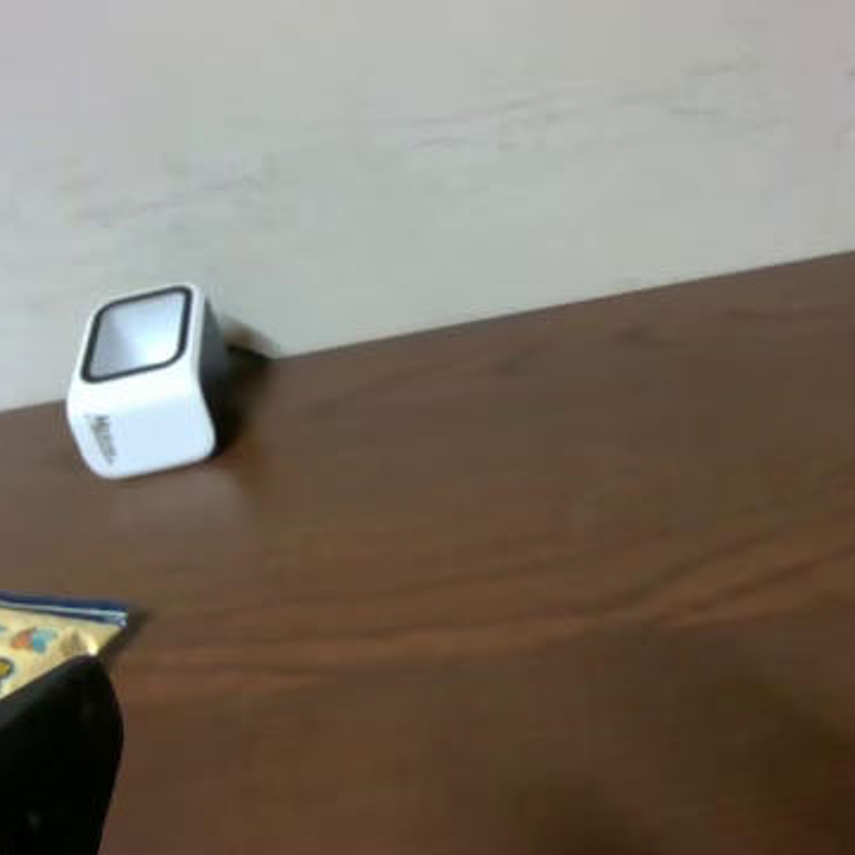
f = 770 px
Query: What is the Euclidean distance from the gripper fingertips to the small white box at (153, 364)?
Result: ~17.4 inches
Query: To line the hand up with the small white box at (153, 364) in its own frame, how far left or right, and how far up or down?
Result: left 8.2 inches / down 3.7 inches
